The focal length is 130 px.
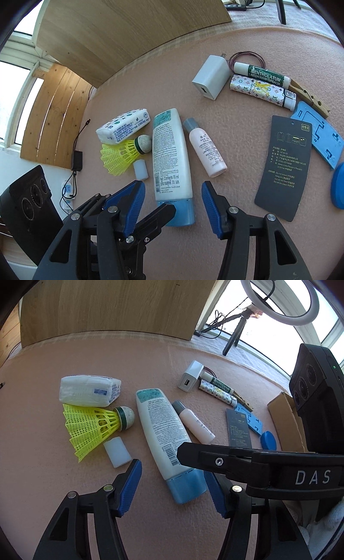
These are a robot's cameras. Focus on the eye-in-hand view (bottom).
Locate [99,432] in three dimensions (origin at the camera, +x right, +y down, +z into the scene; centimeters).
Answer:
(-7.0, 0.6, 11.2)

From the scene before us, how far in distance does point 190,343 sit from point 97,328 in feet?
0.842

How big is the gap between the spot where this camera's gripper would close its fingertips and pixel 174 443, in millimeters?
19

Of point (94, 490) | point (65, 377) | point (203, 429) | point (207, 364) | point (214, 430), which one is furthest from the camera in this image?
point (207, 364)

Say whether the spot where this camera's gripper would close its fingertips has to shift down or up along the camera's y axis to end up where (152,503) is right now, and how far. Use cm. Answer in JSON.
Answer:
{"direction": "down", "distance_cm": 4.9}

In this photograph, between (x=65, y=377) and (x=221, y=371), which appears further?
(x=221, y=371)

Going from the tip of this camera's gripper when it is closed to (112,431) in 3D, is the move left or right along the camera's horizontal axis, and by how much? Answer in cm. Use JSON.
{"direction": "left", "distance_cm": 6.4}

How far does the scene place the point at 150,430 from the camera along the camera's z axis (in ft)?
0.462

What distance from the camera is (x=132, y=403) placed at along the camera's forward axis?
0.173 m

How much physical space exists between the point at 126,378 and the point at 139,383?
24 millimetres

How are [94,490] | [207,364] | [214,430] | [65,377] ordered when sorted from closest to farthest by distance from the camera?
[65,377]
[94,490]
[214,430]
[207,364]

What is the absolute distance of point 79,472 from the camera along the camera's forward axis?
114mm

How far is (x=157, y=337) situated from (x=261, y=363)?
52.6cm

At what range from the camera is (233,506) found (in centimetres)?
6.2

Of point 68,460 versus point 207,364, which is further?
point 207,364

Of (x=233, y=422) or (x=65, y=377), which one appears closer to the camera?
(x=65, y=377)

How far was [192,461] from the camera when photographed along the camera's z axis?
0.317ft

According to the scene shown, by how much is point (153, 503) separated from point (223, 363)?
349 millimetres

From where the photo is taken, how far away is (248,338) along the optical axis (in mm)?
456

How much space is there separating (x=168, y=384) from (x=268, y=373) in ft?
1.794

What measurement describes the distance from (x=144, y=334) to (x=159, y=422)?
26.8cm

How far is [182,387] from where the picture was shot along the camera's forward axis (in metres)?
0.208

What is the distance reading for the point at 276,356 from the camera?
53.6 centimetres

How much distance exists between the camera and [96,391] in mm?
97

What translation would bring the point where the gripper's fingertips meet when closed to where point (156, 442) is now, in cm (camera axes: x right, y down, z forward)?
(-1.7, -1.9, 0.5)

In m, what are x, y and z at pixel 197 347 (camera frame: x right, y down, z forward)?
(0.069, -0.219, 0.313)

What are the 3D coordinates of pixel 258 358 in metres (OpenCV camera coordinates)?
(0.437, -0.347, 0.506)
